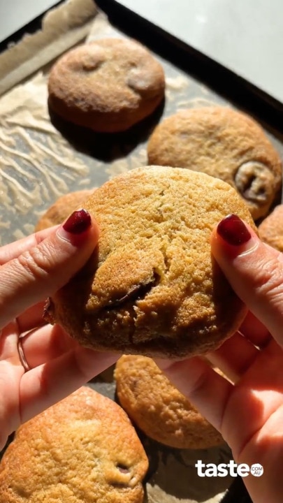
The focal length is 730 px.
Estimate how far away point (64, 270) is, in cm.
29.9
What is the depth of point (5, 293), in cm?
30.8
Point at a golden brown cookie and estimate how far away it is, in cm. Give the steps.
Pixel: (154, 267)
Edge pixels: (121, 351), (190, 170)
Apparent span = sqrt((190 - 121)^2 + (351 - 170)^2) = 194 px
True span ≈ 7.8 cm
Depth = focal length * true span / apparent span = 730 * 7.8 / 194 = 29.4 cm
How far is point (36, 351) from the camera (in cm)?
39.2
